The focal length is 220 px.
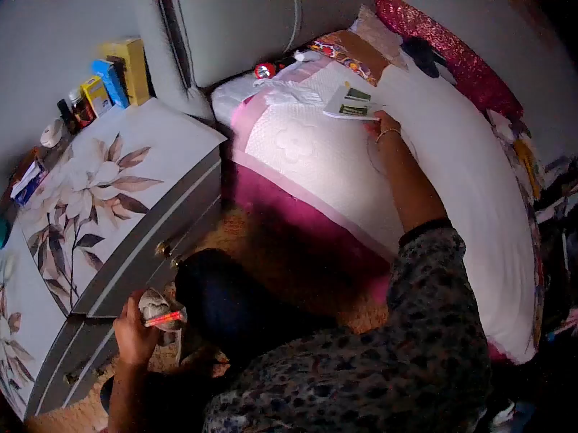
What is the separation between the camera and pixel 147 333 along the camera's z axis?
272 millimetres

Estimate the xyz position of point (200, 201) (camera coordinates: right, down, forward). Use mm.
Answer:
(-227, -40, 544)

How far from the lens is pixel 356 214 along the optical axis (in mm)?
533

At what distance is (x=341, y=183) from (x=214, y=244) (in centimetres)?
57.5

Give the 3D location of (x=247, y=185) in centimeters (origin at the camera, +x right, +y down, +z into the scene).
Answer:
(-13.1, -9.9, 69.9)

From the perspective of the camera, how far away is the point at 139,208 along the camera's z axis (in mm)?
334

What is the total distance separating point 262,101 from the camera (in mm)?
476

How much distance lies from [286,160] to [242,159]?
0.128 m

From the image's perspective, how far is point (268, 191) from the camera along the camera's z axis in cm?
65.7

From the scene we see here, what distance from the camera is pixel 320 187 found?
20.63 inches

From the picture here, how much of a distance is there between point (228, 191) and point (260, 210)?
175mm

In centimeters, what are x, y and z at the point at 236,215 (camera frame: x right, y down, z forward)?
(-20.9, -0.2, 87.4)

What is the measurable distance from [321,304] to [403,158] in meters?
0.509

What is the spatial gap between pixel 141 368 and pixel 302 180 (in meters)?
0.532

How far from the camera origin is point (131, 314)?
261 mm

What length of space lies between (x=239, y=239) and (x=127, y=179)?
0.537 meters

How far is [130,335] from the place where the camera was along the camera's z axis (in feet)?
0.822

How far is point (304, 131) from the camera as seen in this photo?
0.482 meters
